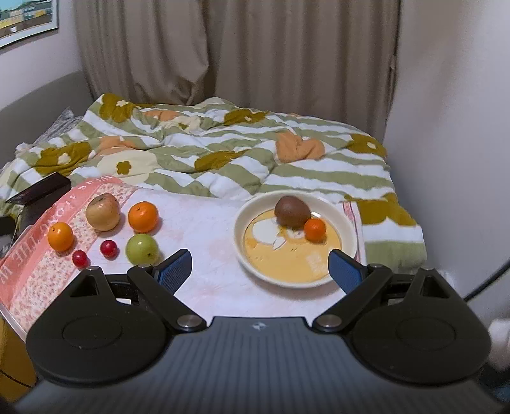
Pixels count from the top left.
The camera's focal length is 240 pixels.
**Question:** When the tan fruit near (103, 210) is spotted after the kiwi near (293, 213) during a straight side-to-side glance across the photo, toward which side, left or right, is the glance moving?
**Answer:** left

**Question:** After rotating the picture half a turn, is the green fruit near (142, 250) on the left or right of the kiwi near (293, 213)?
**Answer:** right

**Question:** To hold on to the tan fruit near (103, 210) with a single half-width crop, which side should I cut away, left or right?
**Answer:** right

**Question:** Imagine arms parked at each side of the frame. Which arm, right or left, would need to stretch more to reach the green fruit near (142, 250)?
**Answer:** right

